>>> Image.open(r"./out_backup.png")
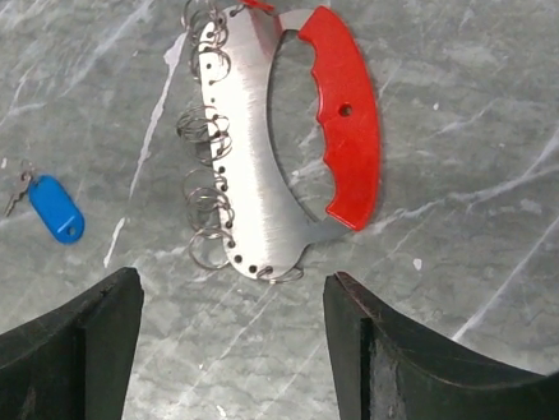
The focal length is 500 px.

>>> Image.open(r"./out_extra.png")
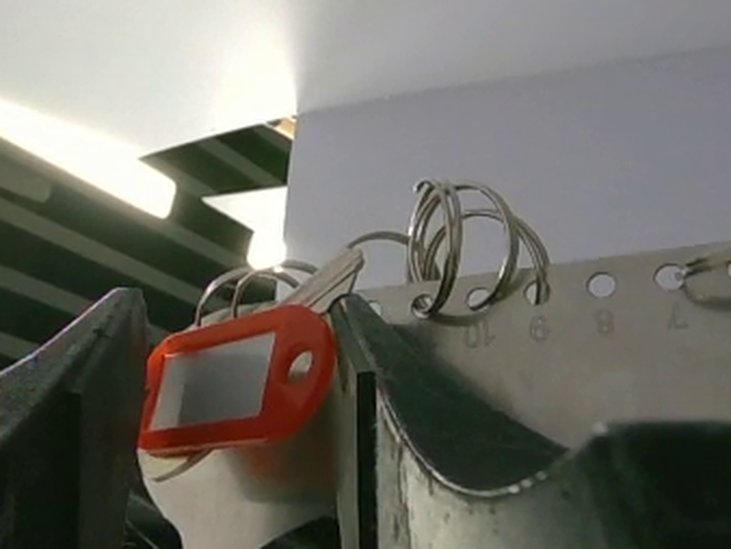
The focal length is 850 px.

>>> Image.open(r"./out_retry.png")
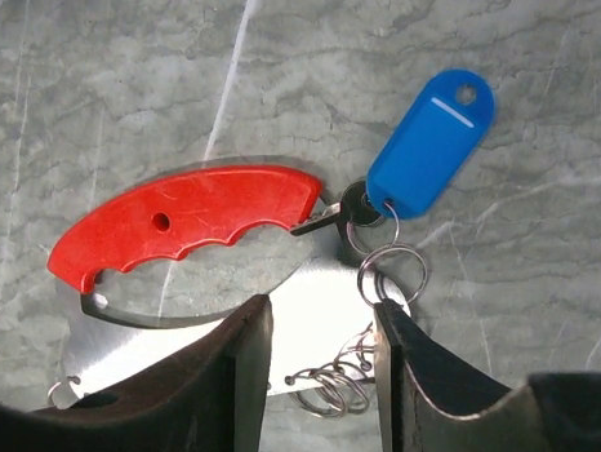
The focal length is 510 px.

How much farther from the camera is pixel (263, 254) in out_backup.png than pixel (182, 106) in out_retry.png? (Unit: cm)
7.9 centimetres.

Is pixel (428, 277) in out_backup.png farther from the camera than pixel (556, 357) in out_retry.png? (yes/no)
Yes.

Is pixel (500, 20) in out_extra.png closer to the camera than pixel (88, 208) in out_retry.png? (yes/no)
No.

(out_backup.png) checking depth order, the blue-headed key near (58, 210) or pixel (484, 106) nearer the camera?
Pixel (484, 106).

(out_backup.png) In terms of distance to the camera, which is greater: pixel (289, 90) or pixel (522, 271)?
Pixel (289, 90).

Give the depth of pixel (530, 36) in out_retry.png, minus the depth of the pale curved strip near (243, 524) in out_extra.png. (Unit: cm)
-5.2 centimetres.

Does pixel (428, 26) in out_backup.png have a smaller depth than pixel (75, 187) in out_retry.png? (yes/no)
No.

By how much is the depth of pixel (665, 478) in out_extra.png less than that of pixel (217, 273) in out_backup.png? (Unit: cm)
22.6 centimetres.

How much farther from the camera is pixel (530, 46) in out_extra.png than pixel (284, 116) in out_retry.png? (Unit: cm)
65.3 centimetres.

